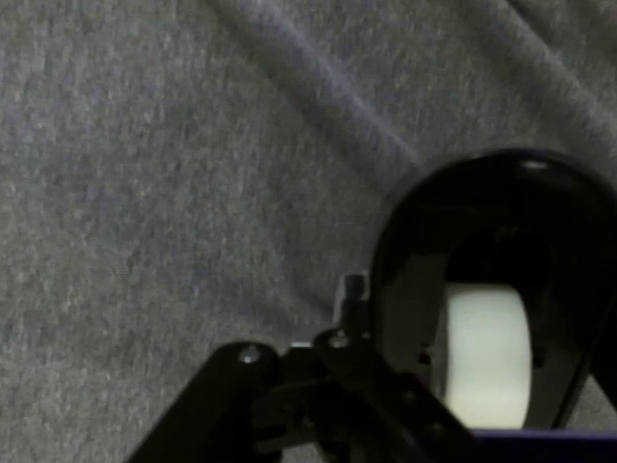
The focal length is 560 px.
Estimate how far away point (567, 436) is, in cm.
9.7
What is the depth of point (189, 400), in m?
0.100
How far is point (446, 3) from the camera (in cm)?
19.0
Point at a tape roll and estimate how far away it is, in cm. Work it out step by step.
Pixel: (488, 352)
Opposite edges: (447, 354), (532, 357)
Size in the image = sqrt((532 - 447)^2 + (357 - 354)^2) = 85 px
True size: about 2.3 cm
Distance = focal length * true size / size in the image = 560 * 2.3 / 85 = 15.2 cm
